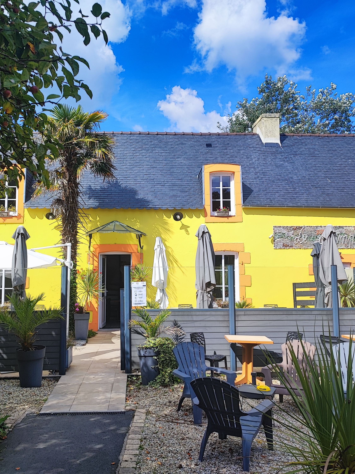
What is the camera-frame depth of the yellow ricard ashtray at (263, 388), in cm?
450.4
